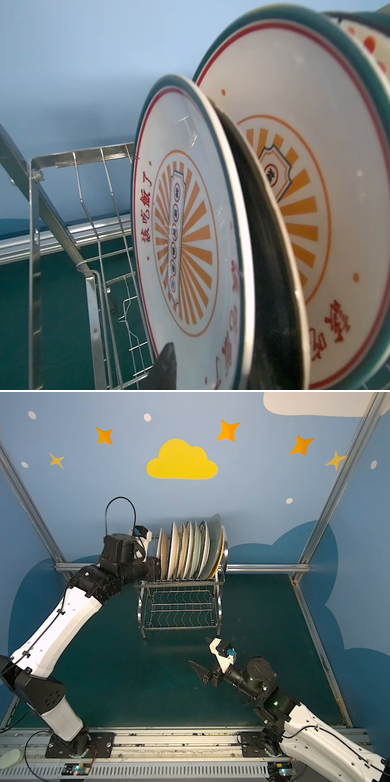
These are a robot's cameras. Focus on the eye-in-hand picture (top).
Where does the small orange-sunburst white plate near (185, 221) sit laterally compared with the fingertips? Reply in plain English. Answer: I need to move sideways to line up with the small orange-sunburst white plate near (185, 221), and the move is 0.7 in to the left.
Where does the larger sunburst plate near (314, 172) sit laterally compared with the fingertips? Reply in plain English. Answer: I need to move sideways to line up with the larger sunburst plate near (314, 172), and the move is 1.7 in to the right.
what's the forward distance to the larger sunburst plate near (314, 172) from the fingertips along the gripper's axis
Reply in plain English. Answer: The approach depth from the fingertips to the larger sunburst plate near (314, 172) is about 1.3 in.
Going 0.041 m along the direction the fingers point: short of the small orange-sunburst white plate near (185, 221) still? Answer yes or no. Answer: Yes
